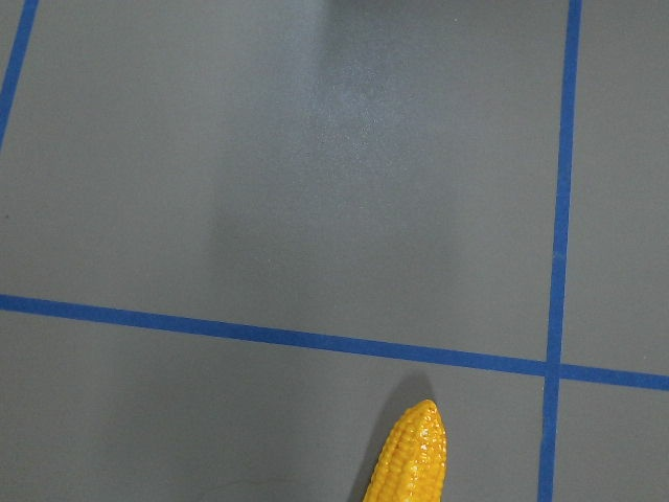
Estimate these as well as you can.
distance camera to pixel (x=331, y=354) ... 32.4 cm.
pixel (x=429, y=70) depth value ... 35.4 cm.
distance from camera to pixel (x=277, y=101) ... 34.6 cm.
lens-to-pixel (x=36, y=207) distance ... 32.7 cm.
Euclidean distance pixel (x=47, y=121) to pixel (x=361, y=369) ... 27.7 cm.
